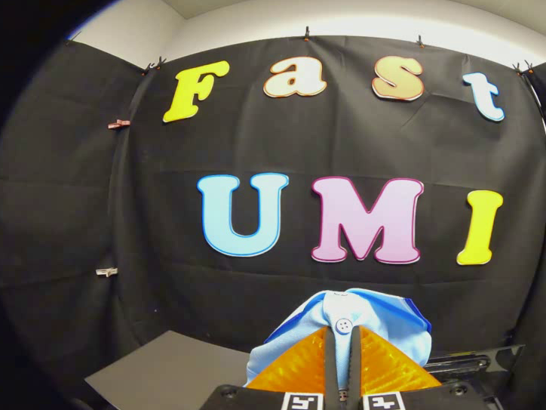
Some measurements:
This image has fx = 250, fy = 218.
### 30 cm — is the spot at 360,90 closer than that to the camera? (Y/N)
N.

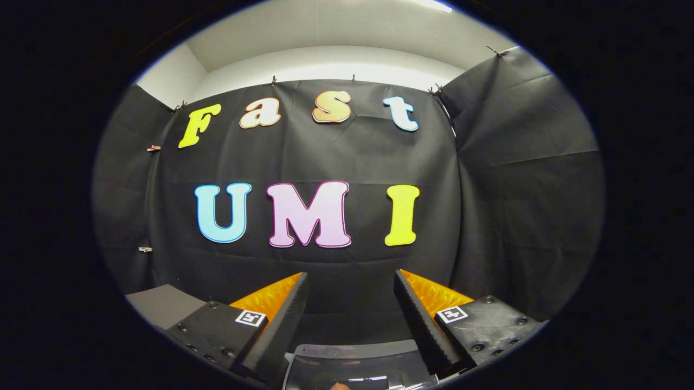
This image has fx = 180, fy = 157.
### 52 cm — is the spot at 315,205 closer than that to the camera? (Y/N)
N.

